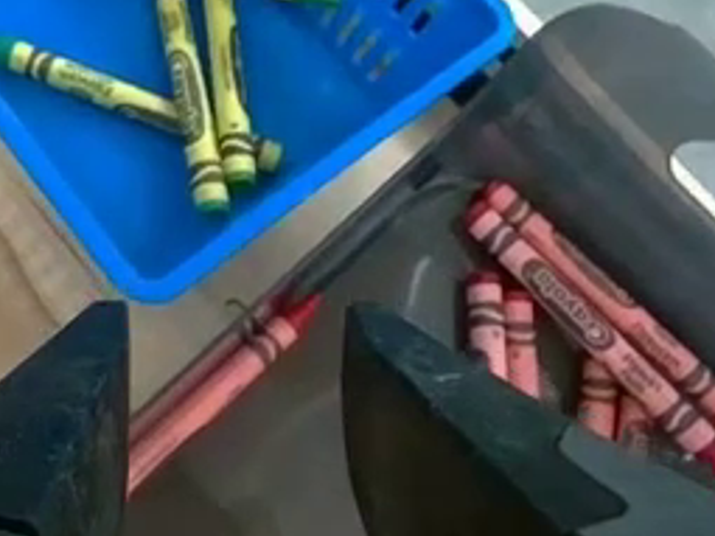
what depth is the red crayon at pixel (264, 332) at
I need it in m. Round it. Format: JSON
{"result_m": 0.23}
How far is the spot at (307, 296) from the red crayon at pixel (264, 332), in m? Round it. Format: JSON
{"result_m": 0.02}
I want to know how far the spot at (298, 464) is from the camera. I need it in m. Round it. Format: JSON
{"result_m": 0.24}
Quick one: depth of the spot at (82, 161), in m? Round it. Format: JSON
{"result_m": 0.23}
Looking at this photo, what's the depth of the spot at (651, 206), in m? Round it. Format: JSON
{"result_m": 0.24}
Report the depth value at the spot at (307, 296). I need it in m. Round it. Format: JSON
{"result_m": 0.24}
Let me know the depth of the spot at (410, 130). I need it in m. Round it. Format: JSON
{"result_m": 0.27}
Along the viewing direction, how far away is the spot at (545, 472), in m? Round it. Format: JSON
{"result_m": 0.07}
